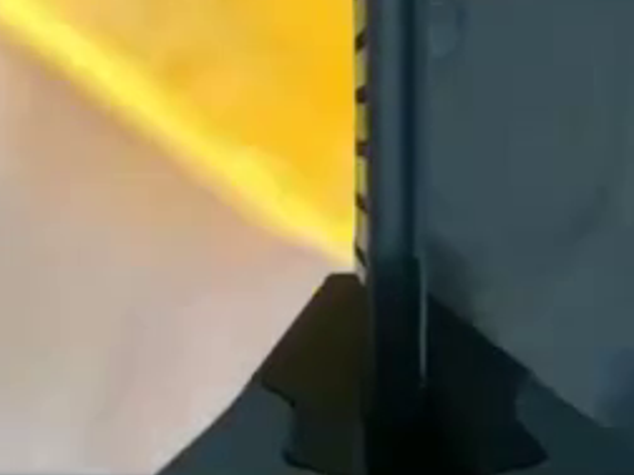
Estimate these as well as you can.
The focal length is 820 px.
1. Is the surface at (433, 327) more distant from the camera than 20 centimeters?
No.
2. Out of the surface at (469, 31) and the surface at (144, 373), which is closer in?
The surface at (469, 31).
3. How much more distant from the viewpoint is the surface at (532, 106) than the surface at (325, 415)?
12.6 centimeters.
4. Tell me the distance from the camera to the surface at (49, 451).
24.3 centimeters.
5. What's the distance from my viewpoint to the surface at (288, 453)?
6.4 centimeters.
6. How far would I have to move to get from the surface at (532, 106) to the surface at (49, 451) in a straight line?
17.0 centimeters.
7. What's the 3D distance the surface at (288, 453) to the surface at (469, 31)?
14.9 centimeters.
